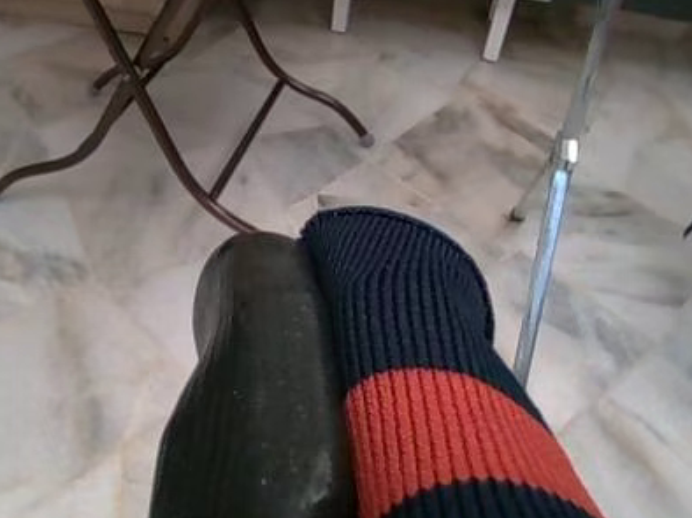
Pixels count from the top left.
What distance separates the point at x=610, y=318 from the camera?
(A) 1190mm (B) 4663mm (C) 2356mm (D) 601mm
Answer:
(A)
Nearer to camera: the point at x=655, y=503, or the point at x=485, y=290?
(A) the point at x=655, y=503 (B) the point at x=485, y=290
Answer:
(B)
What's the camera's distance to the point at x=11, y=320?
(A) 458mm (B) 1517mm (C) 1018mm (D) 683mm
Answer:
(C)
